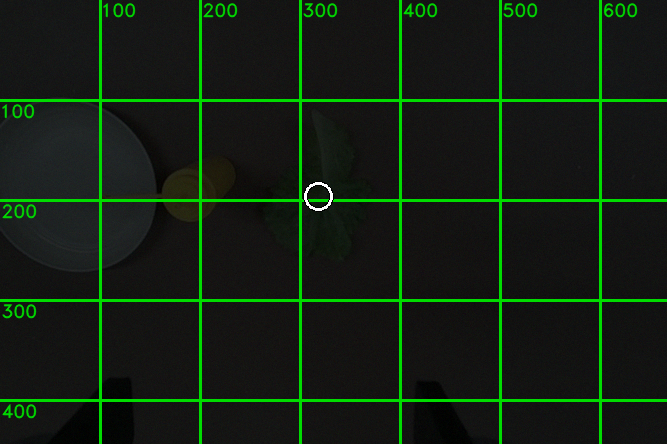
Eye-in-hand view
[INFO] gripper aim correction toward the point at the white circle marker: right 2.4 cm and up 3.8 cm
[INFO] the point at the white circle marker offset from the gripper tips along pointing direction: 38.7 cm
